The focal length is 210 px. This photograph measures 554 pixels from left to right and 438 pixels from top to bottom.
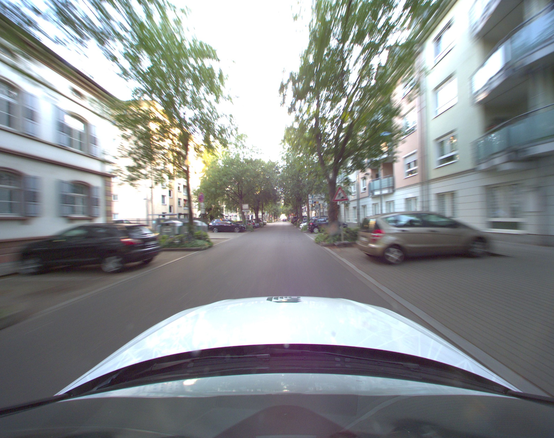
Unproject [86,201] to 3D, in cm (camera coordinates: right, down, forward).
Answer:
(-1131, -96, 1203)

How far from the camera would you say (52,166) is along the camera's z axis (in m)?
10.1

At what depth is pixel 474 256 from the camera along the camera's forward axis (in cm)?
627

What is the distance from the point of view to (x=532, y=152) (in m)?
6.56

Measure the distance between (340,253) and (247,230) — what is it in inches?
805

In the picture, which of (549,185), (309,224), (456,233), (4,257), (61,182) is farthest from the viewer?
(309,224)

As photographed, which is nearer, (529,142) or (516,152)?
(529,142)

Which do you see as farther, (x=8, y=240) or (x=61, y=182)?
(x=61, y=182)

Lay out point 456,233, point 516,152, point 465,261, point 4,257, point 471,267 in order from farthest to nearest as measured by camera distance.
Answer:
point 4,257 → point 516,152 → point 456,233 → point 465,261 → point 471,267

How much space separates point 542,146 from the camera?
634 centimetres

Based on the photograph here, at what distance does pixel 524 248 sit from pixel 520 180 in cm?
290

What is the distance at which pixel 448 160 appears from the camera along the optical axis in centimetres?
1236

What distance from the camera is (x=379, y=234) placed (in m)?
6.42

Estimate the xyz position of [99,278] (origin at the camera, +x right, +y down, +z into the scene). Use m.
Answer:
(-5.36, 1.77, 6.12)

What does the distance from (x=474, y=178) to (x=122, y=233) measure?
14446mm

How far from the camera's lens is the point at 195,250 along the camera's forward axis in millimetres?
11118

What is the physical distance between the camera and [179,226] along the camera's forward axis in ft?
47.7

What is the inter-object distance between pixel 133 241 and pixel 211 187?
19514 millimetres

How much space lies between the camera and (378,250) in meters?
6.09

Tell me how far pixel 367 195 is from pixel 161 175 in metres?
18.8

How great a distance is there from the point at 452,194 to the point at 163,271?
13.9 m

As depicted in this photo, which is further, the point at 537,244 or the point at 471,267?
the point at 537,244

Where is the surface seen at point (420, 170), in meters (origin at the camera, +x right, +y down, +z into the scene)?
(8.84, -2.97, 13.13)
